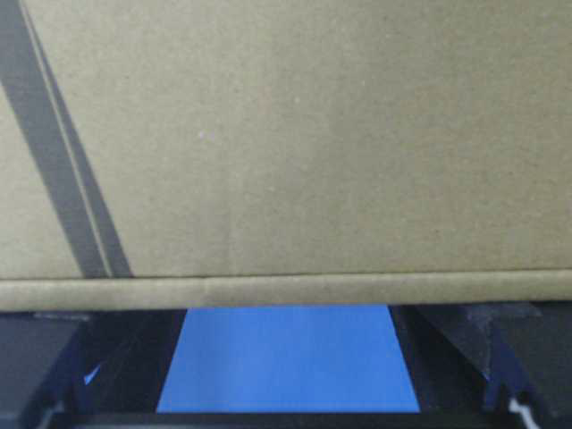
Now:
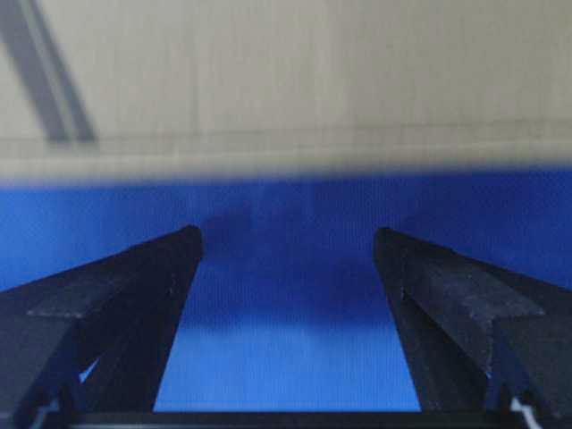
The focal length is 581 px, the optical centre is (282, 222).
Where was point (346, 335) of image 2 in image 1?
[327, 318]
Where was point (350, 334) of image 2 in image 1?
[330, 317]
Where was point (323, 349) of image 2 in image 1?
[312, 326]
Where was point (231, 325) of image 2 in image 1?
[254, 308]
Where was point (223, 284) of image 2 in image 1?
hidden
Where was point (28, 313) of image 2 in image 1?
on the gripper
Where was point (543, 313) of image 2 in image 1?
on the gripper
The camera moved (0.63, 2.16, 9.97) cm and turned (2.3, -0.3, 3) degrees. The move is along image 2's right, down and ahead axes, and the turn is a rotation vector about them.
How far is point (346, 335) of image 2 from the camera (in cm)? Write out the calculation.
Same point in image 1: (327, 318)
Lens distortion: small
With the camera's turn undone = (327, 318) rotated by (-2.3, 0.3, -3) degrees = (336, 340)
Disparity in x = 336 - 346 = -10 px
Pixels from centre = 336 - 282 = 54 px
Depth = (focal length * move right - pixels from centre * move ahead) / disparity = (581 * 0.63 - 54 * 9.97) / (-10) = (366.03 - 538.38) / (-10) = -172.35 / (-10) = 17.2 cm
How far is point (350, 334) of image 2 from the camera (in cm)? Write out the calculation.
Same point in image 1: (330, 317)
Lens distortion: small
With the camera's turn undone = (330, 317) rotated by (-2.3, 0.3, -3) degrees = (339, 338)
Disparity in x = 339 - 350 = -11 px
Pixels from centre = 339 - 282 = 57 px
Depth = (focal length * move right - pixels from centre * move ahead) / disparity = (581 * 0.63 - 57 * 9.97) / (-11) = (366.03 - 568.29) / (-11) = -202.26 / (-11) = 18.4 cm
